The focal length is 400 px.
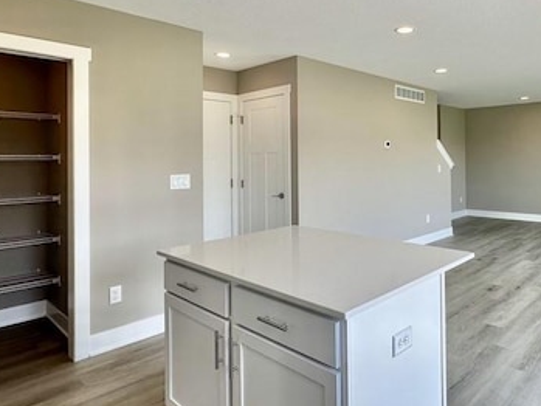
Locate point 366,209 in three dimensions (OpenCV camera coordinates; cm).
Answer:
(128, 7, 505)

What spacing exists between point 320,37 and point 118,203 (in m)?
2.15

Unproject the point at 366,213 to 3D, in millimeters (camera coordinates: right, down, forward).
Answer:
(1283, 113, 5056)

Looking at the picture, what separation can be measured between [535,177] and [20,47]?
816cm

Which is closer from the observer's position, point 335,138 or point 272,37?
point 272,37

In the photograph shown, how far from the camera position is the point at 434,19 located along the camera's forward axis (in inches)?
111

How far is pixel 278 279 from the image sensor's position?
1.55 m

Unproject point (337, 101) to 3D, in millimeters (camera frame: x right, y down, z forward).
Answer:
(822, -1222, 4567)

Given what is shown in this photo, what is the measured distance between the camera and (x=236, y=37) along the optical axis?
359 cm

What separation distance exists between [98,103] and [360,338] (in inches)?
102

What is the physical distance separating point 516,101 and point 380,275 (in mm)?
7379

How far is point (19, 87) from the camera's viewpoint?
12.8ft

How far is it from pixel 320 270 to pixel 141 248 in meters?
2.11

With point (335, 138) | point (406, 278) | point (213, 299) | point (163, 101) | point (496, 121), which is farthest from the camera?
point (496, 121)

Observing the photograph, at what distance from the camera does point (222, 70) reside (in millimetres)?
4932

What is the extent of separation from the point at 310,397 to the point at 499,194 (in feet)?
26.2

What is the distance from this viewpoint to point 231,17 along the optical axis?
10.1ft

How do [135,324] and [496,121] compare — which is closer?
[135,324]

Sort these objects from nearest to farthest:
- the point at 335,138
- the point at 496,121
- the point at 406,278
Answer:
1. the point at 406,278
2. the point at 335,138
3. the point at 496,121

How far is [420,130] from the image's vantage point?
19.0 feet

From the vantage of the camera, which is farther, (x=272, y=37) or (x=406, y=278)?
(x=272, y=37)

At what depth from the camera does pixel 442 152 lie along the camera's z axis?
6.30 meters

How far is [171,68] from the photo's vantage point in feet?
11.0
